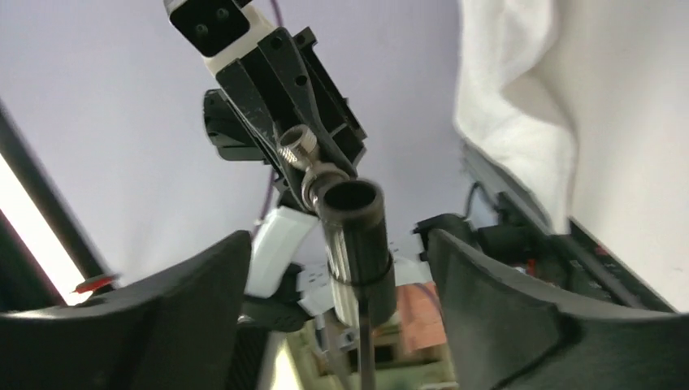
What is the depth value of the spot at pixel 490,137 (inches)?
19.9

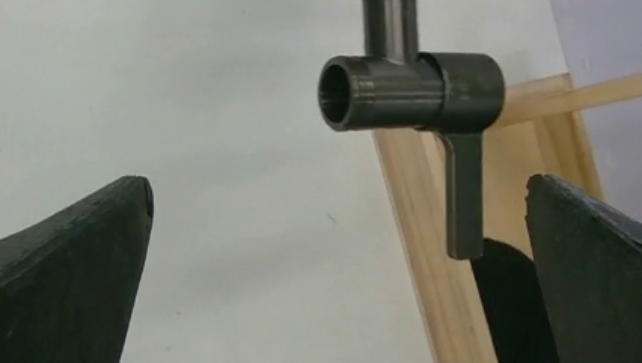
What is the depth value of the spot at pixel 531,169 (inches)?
25.4

